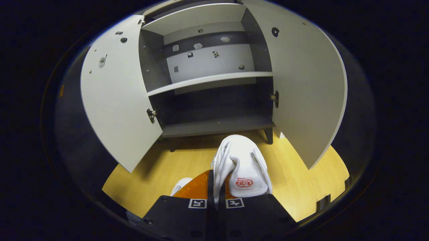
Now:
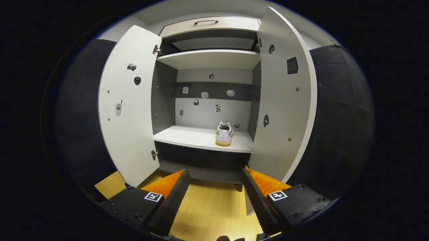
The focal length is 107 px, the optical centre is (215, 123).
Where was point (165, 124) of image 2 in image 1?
[160, 82]
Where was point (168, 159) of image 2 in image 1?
[171, 122]
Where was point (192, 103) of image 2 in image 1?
[186, 56]
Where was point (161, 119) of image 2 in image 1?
[154, 76]
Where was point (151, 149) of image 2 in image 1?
[147, 108]
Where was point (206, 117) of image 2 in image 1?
[205, 66]
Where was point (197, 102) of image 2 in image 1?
[191, 54]
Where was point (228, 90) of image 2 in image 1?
[221, 38]
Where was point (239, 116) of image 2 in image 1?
[241, 58]
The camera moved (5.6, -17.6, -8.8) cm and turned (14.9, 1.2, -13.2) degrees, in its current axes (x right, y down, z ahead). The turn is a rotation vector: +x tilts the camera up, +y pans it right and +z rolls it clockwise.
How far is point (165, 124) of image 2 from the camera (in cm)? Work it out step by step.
Match in image 1: (160, 82)
Lens distortion: too large to triangulate
Estimated depth: about 60.6 cm
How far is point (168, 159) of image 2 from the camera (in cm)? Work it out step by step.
Match in image 1: (171, 122)
Lens distortion: too large to triangulate
Estimated depth: about 60.5 cm
